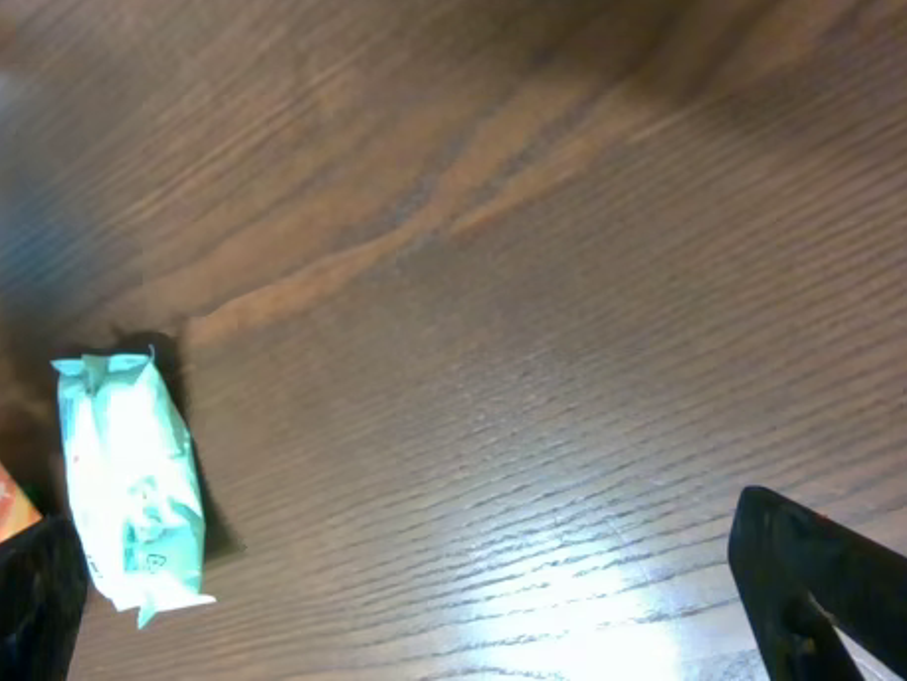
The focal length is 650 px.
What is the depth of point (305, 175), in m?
0.281
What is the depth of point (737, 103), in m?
0.217
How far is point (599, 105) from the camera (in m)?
0.234
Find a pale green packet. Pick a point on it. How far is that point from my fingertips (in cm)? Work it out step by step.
Where the fingertips would meet: at (388, 557), depth ≈ 9.5 cm
Pale green packet: at (125, 434), depth ≈ 29.3 cm
Forward = object depth − fingertip depth = 29.3 − 9.5 = 19.8 cm
Right of the fingertips ≈ -12.1 cm
Down from the fingertips ≈ 1.7 cm
Distance = √(forward² + right² + down²) = √(19.8² + (-12.1)² + 1.7²) = 23.3 cm
